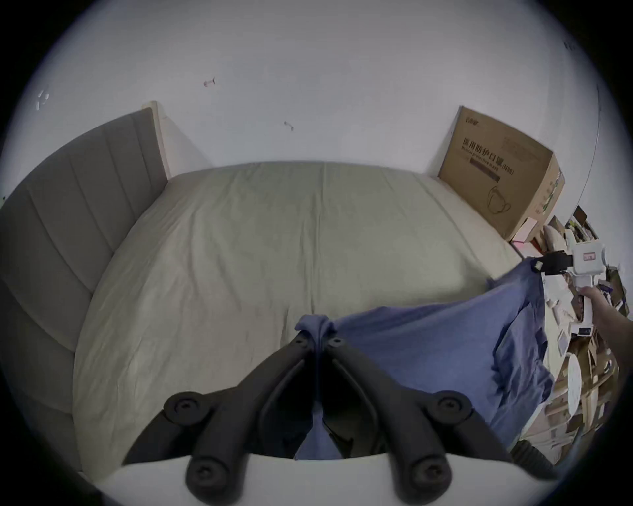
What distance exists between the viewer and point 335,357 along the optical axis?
76mm

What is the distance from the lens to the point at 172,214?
45.7 centimetres

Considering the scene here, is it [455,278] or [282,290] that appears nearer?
[282,290]

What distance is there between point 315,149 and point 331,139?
0.293ft

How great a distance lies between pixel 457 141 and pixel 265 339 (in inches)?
50.81

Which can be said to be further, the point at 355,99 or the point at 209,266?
the point at 355,99

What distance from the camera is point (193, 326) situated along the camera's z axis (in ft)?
0.83

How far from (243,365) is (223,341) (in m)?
0.05

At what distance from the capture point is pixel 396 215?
534 millimetres

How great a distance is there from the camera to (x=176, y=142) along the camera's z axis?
0.59 metres

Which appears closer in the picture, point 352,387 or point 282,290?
point 352,387

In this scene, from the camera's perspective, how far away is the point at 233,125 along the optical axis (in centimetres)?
62.0

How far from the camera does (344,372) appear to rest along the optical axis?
0.223 ft

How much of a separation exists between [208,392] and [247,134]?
868 millimetres

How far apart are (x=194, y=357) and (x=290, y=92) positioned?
2.910 ft

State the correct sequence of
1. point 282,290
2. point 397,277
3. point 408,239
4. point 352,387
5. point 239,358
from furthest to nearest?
point 408,239, point 397,277, point 282,290, point 239,358, point 352,387

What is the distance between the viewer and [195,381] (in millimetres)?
193

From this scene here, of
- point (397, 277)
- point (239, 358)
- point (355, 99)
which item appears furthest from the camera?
point (355, 99)

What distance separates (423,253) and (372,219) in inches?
6.55

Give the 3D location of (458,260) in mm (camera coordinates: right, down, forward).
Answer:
(395, 18, 426)

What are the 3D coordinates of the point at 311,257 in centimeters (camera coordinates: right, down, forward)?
(-1.2, 0.7, 38.3)

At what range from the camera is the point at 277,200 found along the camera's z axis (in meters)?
0.53

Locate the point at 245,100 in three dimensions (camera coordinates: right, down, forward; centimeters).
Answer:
(-28.9, -61.9, 55.6)
